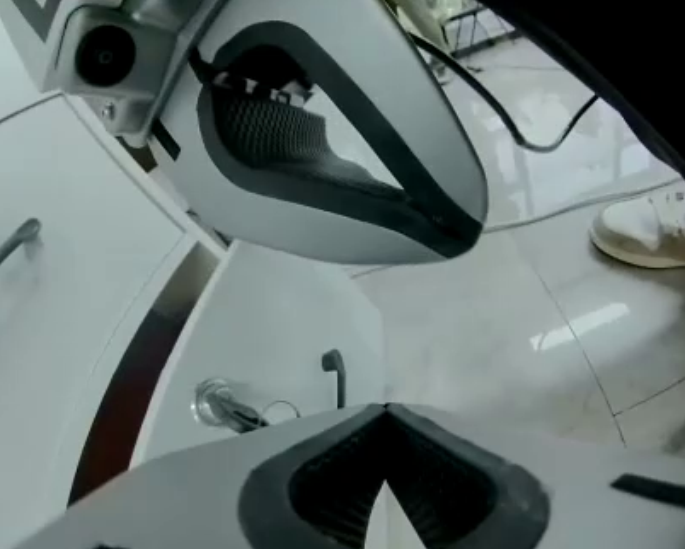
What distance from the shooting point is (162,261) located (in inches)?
7.90

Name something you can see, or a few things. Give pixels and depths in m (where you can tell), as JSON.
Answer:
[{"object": "floor", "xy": [549, 324], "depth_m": 0.235}, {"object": "key", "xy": [222, 403]}]

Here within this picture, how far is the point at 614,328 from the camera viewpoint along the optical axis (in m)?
0.19

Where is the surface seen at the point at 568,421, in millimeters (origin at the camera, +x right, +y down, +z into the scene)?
(202, 137, 161)

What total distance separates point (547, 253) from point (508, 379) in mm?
207

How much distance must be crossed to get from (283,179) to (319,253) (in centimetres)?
2.7

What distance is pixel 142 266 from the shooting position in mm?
183

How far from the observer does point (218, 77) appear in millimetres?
82

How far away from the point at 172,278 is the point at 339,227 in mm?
202

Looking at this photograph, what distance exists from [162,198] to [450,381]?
0.34 m

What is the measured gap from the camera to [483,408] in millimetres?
212

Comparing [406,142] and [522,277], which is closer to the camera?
[406,142]

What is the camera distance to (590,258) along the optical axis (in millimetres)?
259

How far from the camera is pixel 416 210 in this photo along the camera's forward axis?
0.240 ft

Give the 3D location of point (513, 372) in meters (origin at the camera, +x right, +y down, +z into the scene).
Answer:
(0.175, 0.103, 0.221)

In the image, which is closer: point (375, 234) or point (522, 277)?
point (375, 234)

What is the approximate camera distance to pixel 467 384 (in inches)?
9.36

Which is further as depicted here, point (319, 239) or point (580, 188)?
point (580, 188)
